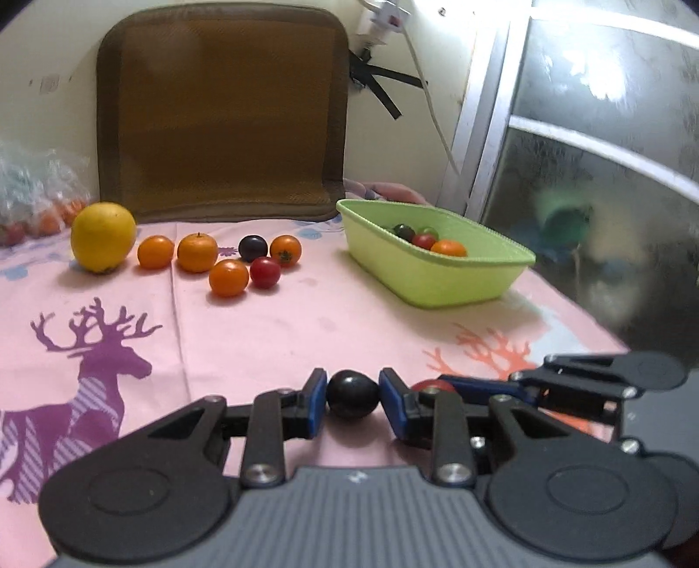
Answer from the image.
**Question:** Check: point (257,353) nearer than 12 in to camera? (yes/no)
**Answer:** Yes.

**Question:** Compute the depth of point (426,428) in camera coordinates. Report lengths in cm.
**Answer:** 10.4 cm.

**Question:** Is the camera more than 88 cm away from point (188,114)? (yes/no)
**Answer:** No.

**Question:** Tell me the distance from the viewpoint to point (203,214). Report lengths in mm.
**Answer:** 391 mm.

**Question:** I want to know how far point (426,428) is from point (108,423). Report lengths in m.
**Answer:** 0.145 m.

